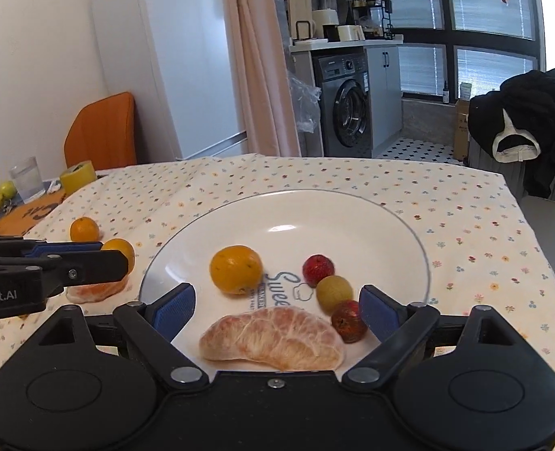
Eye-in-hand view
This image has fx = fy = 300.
Measure the peeled pomelo segment at pixel column 273, row 339 to the surface at column 69, row 192, straight line. No need to be exact. Answer in a sentence.
The 3D distance between the peeled pomelo segment at pixel column 273, row 339 and the surface at column 69, row 192 comes to 56 centimeters.

Point to a yellow-green fruit.
column 334, row 292

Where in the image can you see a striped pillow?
I don't see any striped pillow in this image.

Tell me the distance from the viewpoint to the yellow tape roll. No need to be exact. Answer in a sentence.
From where the picture was taken, the yellow tape roll is about 50 centimeters away.

